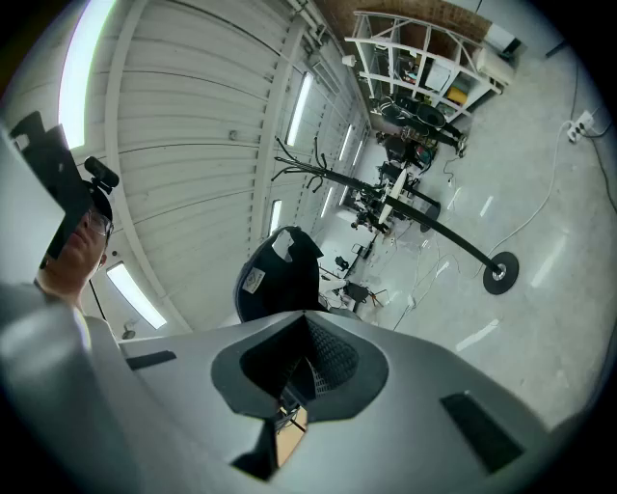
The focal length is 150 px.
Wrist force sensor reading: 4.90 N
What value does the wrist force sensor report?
The wrist force sensor reports 4.90 N.

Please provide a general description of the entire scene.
The photo is a tilted, wide-angle view of an indoor workspace with a pale ribbed ceiling, bright strip lights and a glossy light floor. A black stand with branching hooks, a shelving unit and assorted equipment are visible, while a person wearing glasses appears at the left edge. A smooth grey surface with dark openings fills the foreground.

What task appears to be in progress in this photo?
No specific task can be determined from this photo, although a person is positioned close to the camera.

What's the additional depth of pixel (340, 193) compared with pixel (407, 223) (meters)? No need to be exact.
2.6 m

Check whether the distance from the camera to pixel (248, 120) exceeds 0.79 m. Write 1 for yes and 0 for no.
1

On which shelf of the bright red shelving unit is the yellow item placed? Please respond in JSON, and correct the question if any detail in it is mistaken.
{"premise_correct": false, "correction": "The shelving unit is white, not bright red."}

Judging from the image, how far is pixel (248, 120) from pixel (281, 126) (meters)? No need to be exact.
0.7 m

Can you estimate how far the point at pixel (281, 276) is from pixel (407, 223) (meters)? No need to be exact.
3.9 m

